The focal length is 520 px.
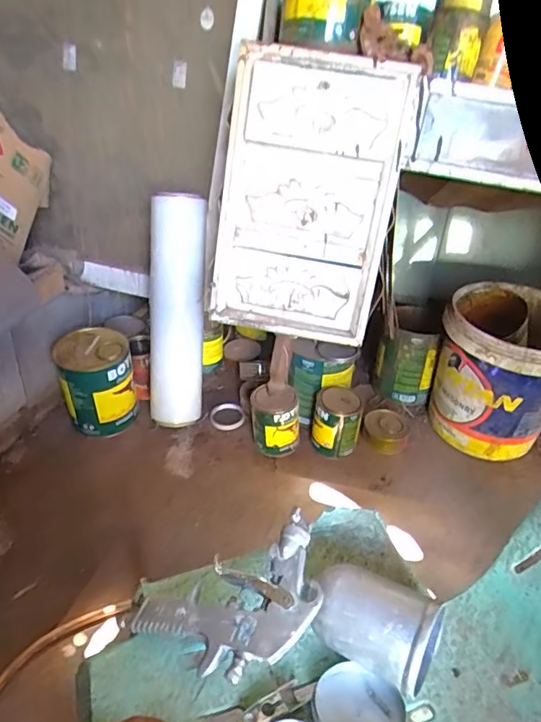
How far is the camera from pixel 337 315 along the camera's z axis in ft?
3.333

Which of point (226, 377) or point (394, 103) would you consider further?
point (226, 377)

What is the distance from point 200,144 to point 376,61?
0.576m

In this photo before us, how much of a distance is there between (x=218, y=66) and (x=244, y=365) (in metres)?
0.687

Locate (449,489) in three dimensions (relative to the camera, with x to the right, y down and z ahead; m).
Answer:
(0.389, 0.281, 1.128)

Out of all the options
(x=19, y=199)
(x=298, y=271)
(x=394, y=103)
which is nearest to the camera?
(x=394, y=103)

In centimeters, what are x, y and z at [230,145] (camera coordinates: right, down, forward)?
(-7.4, -39.8, 95.7)

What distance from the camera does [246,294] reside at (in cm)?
104.2

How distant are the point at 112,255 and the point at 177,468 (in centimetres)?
53.1

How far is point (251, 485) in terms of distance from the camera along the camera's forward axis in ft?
3.648

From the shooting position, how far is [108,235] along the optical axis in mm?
1210

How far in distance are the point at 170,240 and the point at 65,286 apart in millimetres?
258

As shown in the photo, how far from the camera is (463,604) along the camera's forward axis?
49.2cm

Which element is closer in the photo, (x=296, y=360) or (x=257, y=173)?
(x=257, y=173)

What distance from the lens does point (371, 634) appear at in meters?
0.429

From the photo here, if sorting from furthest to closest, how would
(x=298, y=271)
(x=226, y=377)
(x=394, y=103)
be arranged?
(x=226, y=377) > (x=298, y=271) > (x=394, y=103)

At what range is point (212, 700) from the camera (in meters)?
0.435

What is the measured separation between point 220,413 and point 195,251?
1.293 ft

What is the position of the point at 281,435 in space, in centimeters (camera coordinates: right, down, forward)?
(2.5, 16.3, 114.0)

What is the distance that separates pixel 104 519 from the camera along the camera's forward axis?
1.035m

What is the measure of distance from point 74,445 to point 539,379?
39.20 inches

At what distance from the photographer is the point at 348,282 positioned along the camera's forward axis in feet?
3.271

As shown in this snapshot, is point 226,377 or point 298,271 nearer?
point 298,271
